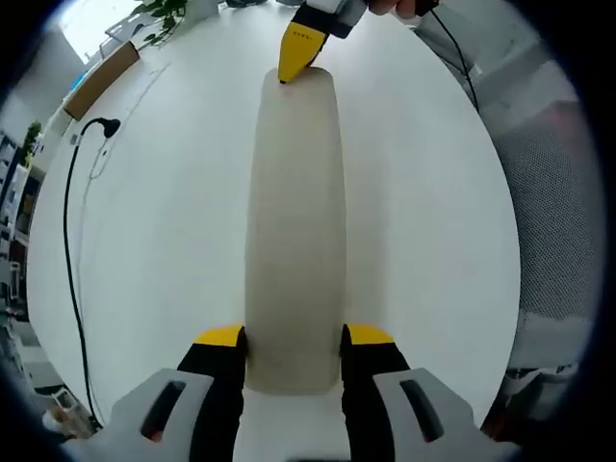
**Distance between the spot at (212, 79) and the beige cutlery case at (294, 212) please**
257 millimeters

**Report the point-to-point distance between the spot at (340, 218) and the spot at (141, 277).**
180 millimeters

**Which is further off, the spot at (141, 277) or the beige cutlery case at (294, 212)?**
the spot at (141, 277)

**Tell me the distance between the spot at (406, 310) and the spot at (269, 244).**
114 millimeters

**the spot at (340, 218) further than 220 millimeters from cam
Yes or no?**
no

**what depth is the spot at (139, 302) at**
137 millimeters

